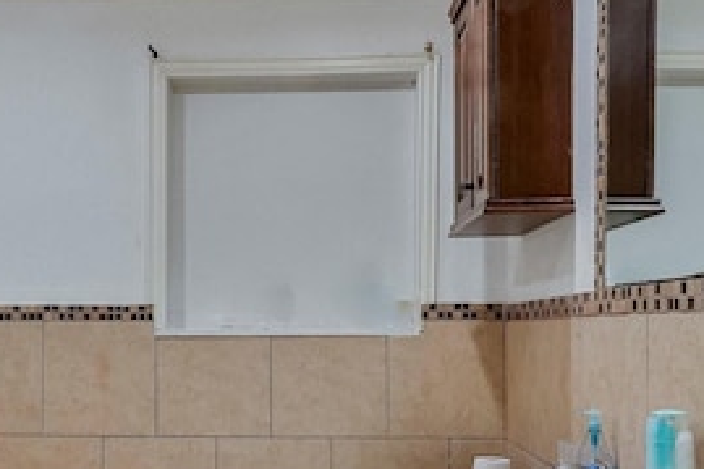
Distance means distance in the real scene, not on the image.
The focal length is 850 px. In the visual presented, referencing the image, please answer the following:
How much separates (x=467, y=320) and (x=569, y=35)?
1.06m

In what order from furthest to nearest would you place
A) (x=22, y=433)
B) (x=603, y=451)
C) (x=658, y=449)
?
(x=22, y=433) → (x=603, y=451) → (x=658, y=449)

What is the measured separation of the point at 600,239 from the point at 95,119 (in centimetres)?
176

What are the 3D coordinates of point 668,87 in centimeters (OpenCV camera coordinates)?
(58, -26, 177)

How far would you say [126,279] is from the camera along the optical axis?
9.42 ft

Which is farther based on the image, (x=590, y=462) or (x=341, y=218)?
(x=341, y=218)

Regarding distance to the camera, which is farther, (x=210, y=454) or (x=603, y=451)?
(x=210, y=454)

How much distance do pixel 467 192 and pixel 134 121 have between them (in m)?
1.21

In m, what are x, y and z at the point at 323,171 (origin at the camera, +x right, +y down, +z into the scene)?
(-0.12, -0.21, 3.09)

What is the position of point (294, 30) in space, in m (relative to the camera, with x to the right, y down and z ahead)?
(-0.22, -0.69, 3.05)

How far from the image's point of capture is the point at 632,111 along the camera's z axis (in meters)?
1.92

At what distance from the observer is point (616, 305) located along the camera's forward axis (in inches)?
73.9

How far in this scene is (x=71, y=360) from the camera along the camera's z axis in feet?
9.23

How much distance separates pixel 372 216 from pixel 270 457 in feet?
3.02

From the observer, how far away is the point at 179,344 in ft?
9.36

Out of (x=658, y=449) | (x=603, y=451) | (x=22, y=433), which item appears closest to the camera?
(x=658, y=449)

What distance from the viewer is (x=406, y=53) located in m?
3.06

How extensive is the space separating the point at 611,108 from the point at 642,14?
0.20 m

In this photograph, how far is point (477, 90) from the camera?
2349mm

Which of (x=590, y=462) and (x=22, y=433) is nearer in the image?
(x=590, y=462)

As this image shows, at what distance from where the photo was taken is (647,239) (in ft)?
5.84

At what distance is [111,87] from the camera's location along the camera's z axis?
2963mm

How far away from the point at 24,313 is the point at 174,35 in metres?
1.10
